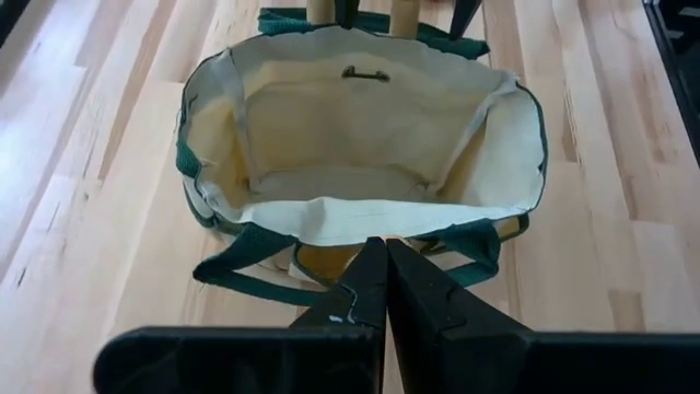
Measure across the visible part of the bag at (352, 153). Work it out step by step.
Physical size ≈ 18.9 cm
Edges: (177, 162), (544, 144)
Apparent size = √((544 - 177)² + (162 - 144)²) = 367 px
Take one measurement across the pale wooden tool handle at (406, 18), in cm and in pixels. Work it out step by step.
Physical size ≈ 1.7 cm
Edges: (390, 18), (418, 19)
Apparent size = √((418 - 390)² + (19 - 18)²) = 28 px
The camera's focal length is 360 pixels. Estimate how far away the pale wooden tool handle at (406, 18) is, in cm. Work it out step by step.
Depth = focal length × physical size / apparent size = 360 × 1.7 / 28 = 21.9 cm
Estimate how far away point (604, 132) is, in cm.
38.3
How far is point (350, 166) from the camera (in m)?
0.320
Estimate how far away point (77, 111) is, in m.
0.326
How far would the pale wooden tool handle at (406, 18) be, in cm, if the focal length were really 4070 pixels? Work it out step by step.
Depth = focal length × physical size / apparent size = 4070 × 1.7 / 28 = 247.1 cm
